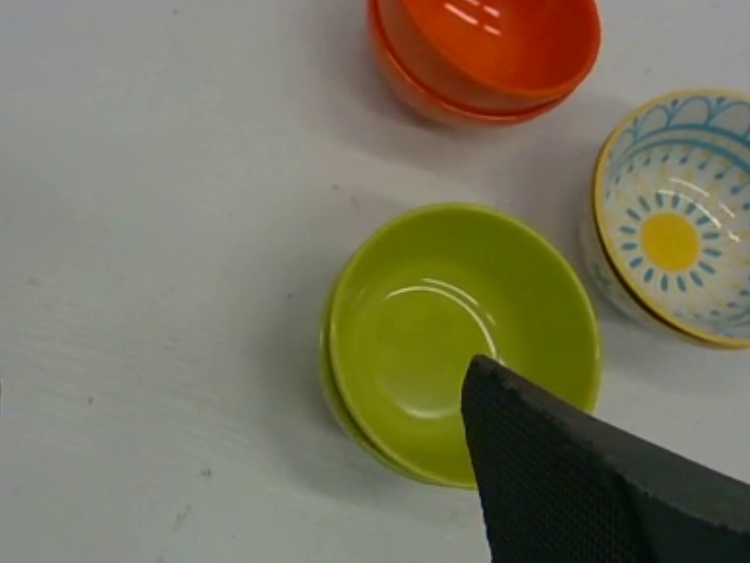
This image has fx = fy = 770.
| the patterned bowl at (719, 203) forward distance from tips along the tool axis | 21.6 cm |
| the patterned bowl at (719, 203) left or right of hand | right |
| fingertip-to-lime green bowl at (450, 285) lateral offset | right 9.3 cm |
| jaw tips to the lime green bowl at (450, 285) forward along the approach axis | 14.9 cm |
